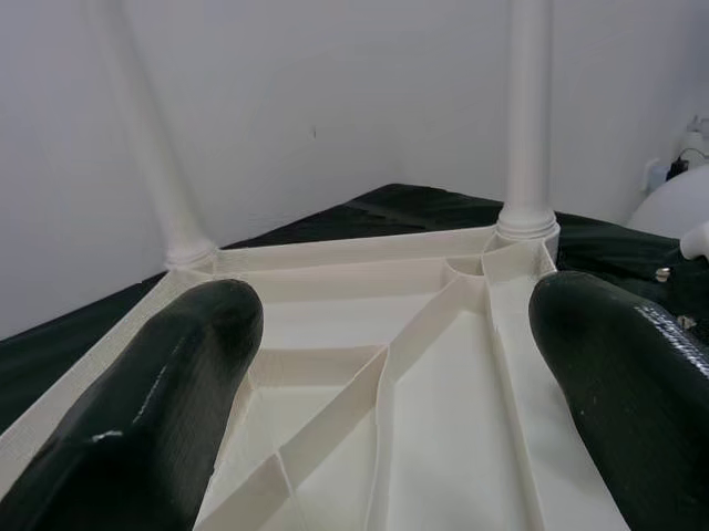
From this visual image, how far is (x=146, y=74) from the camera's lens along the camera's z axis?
375mm

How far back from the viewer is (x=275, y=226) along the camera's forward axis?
500mm

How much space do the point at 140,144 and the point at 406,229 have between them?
0.251m

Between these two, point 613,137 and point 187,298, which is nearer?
point 187,298

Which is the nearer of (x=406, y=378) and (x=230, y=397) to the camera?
(x=230, y=397)

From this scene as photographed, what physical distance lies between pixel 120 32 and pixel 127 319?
0.713 feet

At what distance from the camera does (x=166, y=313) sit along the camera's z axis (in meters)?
0.078

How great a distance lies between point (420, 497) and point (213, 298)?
12.9 cm

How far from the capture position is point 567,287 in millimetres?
89

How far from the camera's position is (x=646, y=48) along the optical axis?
2.663ft

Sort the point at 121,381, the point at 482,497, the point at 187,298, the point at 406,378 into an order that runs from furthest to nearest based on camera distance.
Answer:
1. the point at 406,378
2. the point at 482,497
3. the point at 187,298
4. the point at 121,381

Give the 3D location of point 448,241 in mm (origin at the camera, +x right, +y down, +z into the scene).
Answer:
(60, -14, 328)

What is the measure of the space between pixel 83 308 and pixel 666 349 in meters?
0.443

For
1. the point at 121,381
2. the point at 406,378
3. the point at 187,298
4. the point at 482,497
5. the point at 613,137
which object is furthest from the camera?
the point at 613,137

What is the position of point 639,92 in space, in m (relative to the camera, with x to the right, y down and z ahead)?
(0.499, -0.309, 0.829)

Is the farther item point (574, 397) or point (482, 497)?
point (482, 497)

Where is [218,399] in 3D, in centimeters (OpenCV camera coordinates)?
(-2.6, 2.4, 7.9)

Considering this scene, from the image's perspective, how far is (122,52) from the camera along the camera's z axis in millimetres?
350

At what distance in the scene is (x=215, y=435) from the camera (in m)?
0.078

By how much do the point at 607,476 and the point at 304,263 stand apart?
29.5 cm

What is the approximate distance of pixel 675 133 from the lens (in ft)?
2.952

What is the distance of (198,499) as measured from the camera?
72mm
